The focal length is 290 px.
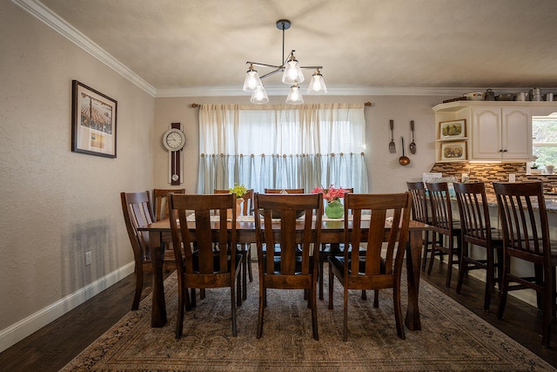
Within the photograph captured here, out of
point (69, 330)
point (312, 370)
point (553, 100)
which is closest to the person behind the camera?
point (312, 370)

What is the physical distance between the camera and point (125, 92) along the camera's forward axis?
138 inches

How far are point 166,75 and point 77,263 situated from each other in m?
2.38

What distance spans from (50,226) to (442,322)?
3116 mm

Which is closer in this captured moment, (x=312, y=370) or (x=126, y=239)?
(x=312, y=370)

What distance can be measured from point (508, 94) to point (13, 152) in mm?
5522

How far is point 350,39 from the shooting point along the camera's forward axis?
278 cm

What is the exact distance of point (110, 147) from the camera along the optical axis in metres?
3.14

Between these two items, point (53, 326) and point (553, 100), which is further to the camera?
point (553, 100)

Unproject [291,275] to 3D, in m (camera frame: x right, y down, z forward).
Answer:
(0.08, 0.59, 1.93)

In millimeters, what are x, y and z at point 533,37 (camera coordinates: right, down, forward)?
(2418, -1401, 2754)

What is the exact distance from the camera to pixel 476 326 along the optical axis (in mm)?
2094

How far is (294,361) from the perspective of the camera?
169cm

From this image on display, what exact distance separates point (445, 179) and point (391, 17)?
2584mm

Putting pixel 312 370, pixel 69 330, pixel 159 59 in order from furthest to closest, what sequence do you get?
pixel 159 59, pixel 69 330, pixel 312 370

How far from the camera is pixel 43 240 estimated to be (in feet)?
7.38

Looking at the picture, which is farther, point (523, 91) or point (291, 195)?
point (523, 91)

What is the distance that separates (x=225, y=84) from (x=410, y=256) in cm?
326

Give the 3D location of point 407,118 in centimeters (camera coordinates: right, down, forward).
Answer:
(191, -100, 429)

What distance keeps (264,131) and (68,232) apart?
2.66 meters

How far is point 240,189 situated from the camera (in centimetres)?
264

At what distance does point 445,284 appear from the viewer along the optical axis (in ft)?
9.72

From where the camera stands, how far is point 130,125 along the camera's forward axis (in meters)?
3.60
